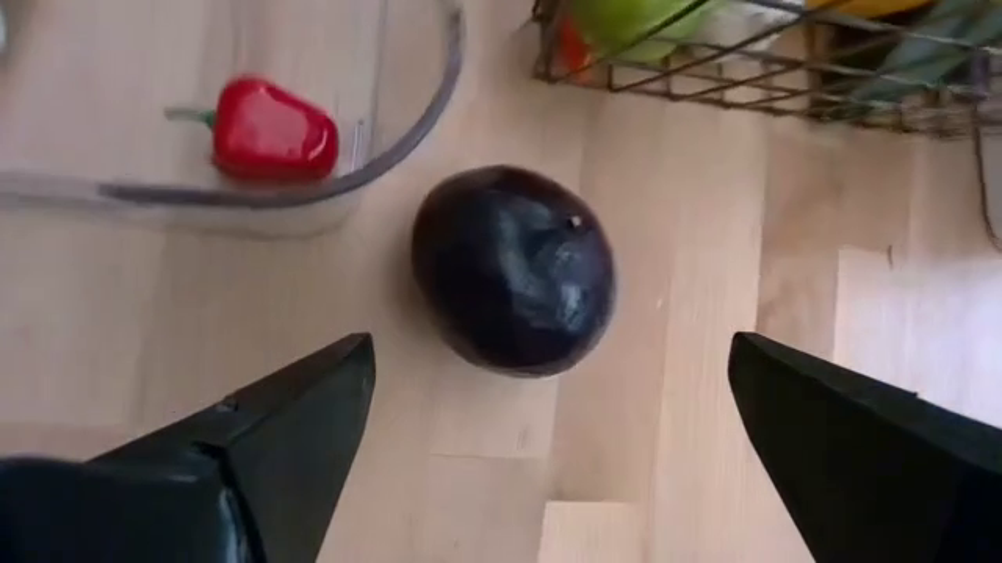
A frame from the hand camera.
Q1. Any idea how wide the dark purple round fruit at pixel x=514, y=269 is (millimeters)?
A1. 59 millimeters

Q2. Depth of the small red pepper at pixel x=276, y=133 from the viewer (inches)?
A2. 6.0 inches

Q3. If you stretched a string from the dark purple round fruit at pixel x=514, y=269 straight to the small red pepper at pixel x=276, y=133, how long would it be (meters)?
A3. 0.083 meters

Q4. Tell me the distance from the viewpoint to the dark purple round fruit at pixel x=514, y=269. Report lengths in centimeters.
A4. 14.0 centimeters

